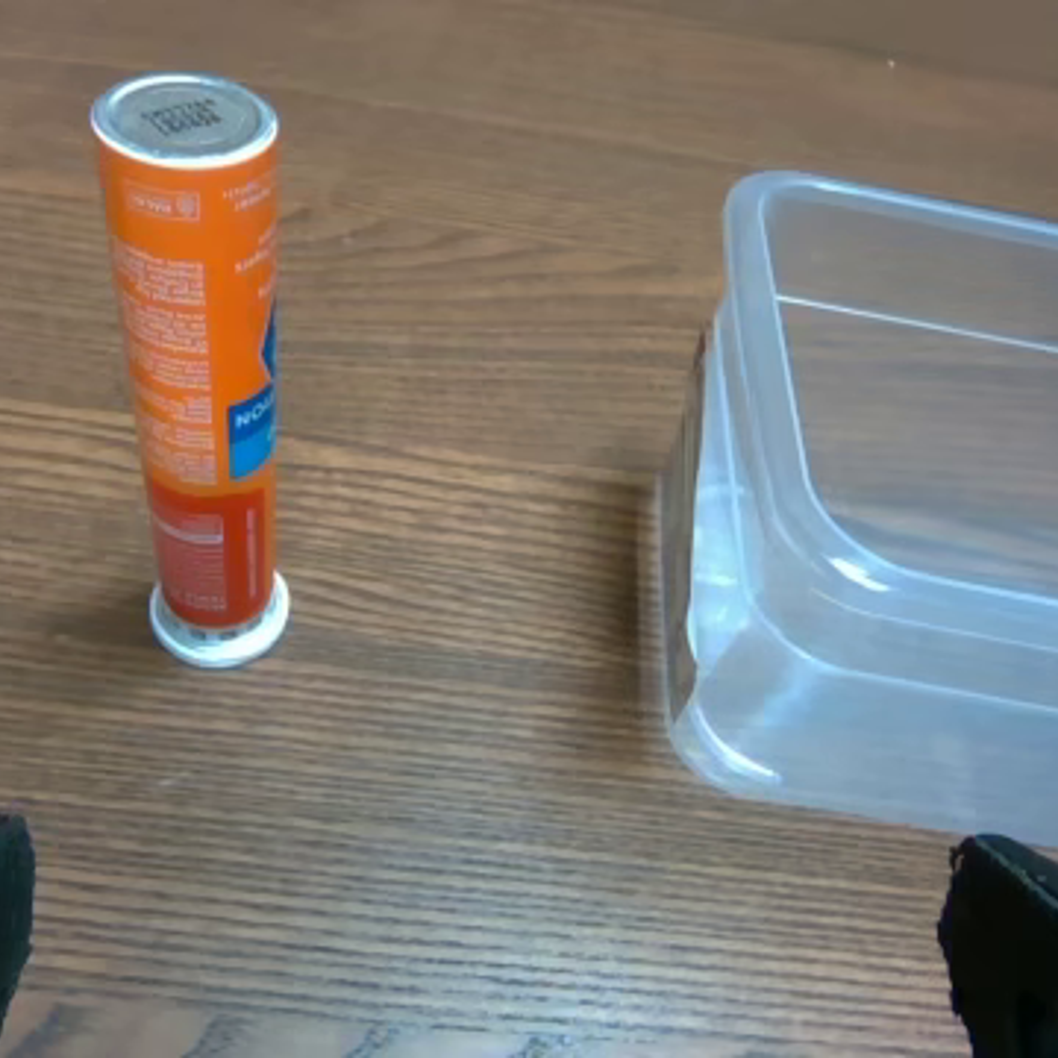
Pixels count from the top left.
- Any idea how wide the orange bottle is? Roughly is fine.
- 1 in
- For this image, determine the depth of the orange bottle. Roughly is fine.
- 6 in
